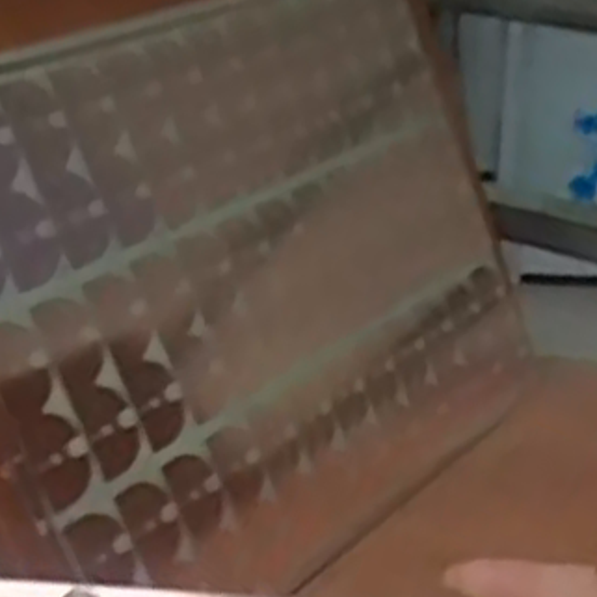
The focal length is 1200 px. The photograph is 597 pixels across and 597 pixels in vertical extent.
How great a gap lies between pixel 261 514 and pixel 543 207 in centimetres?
42.5

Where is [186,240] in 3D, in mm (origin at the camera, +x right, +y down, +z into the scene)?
(-75, -38, 832)

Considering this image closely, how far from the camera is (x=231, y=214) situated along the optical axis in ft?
2.863

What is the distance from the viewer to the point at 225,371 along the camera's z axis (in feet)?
2.750

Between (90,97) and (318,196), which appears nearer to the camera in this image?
(90,97)

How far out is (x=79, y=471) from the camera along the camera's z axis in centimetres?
73.9

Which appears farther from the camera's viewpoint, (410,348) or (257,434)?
(410,348)

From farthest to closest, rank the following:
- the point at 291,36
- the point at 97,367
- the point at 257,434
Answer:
1. the point at 291,36
2. the point at 257,434
3. the point at 97,367

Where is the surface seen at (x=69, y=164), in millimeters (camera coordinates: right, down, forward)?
(-140, -81, 767)

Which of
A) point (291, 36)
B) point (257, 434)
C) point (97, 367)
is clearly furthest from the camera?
point (291, 36)

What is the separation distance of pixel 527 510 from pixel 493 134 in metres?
1.027

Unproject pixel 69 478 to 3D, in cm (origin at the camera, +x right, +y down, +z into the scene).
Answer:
(-13.9, 11.0, 73.4)

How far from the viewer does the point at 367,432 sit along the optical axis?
93.7cm

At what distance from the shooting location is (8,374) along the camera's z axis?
71.8 centimetres

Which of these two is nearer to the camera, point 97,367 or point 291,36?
point 97,367

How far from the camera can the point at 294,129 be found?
933 mm

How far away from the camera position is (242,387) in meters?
0.845

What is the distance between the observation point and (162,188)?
2.708 ft

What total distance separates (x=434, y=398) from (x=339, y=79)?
267mm

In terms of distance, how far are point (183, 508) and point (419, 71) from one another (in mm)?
431

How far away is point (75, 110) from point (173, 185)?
84mm

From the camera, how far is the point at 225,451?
825mm

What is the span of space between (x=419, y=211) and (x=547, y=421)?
0.721 feet
